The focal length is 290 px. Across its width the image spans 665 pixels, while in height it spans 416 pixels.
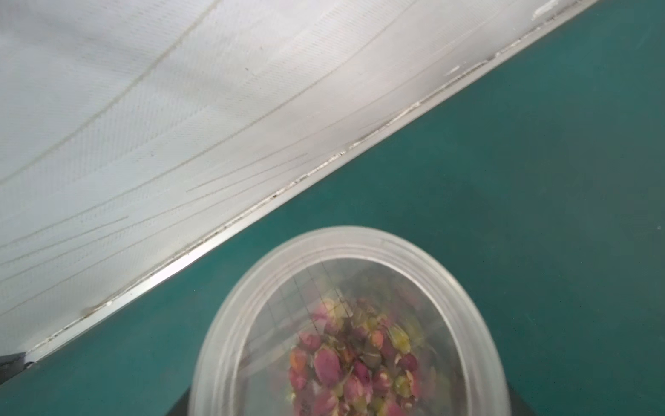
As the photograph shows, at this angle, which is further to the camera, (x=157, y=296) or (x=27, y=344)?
(x=27, y=344)

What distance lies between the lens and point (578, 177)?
0.623 ft

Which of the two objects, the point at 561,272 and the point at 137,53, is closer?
the point at 137,53

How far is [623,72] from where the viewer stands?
0.704ft

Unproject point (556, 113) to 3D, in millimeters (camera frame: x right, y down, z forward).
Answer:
(174, -69, 211)

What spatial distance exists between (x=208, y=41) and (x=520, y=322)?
0.225 meters

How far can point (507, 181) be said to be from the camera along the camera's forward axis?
0.198 metres

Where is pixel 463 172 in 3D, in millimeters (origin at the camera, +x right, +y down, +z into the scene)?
(97, -25, 207)

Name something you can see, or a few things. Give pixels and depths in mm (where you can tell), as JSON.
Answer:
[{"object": "green mat", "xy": [603, 207], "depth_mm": 180}, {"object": "wide jar", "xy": [336, 250]}]

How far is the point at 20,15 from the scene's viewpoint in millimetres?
107

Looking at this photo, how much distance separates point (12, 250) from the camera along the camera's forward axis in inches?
7.10

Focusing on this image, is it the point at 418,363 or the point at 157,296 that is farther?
the point at 157,296

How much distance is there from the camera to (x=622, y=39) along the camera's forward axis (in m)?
0.226

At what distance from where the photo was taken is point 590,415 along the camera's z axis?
0.476 feet

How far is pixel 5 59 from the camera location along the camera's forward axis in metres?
0.114

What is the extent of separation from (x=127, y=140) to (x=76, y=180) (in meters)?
0.036

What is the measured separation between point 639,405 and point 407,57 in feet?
0.810

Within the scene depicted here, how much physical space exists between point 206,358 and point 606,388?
0.194 meters
